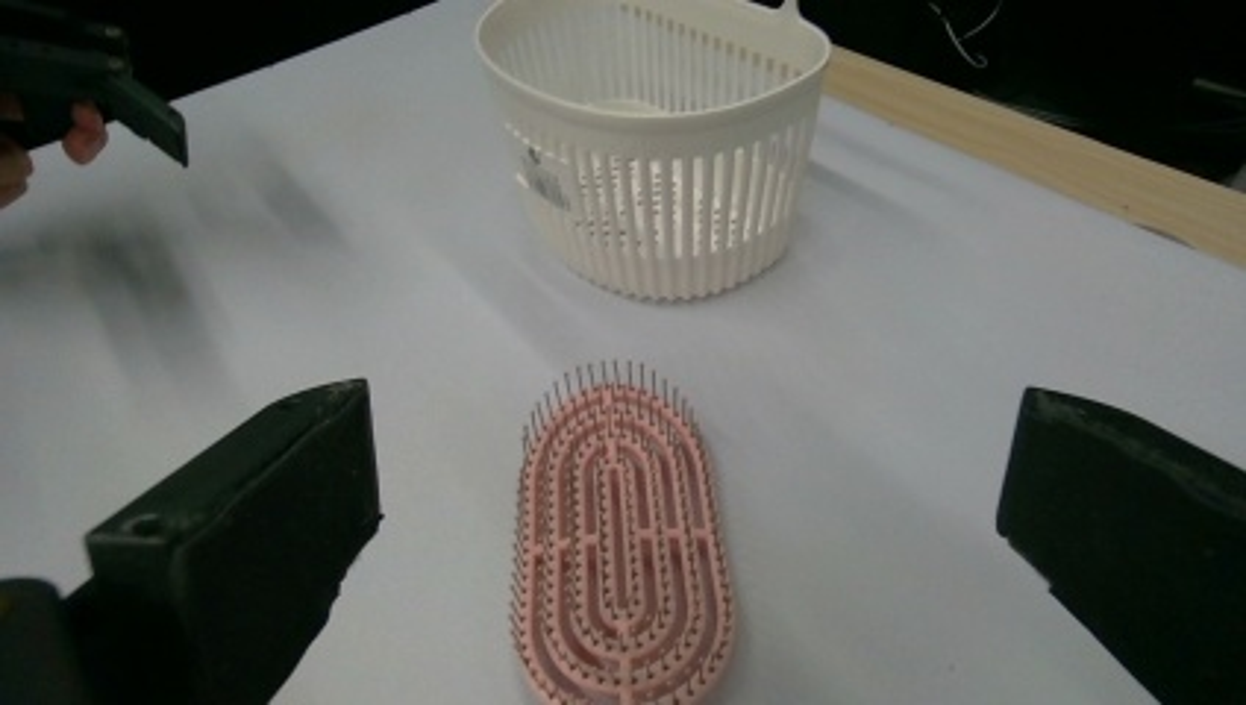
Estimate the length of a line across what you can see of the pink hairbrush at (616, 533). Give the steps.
True size ≈ 7.2 cm
Endpoints: (518, 533), (721, 533)
Apparent size = 721 - 518 = 203 px
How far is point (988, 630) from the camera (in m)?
0.202
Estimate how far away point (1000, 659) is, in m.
0.197
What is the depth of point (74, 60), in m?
0.281
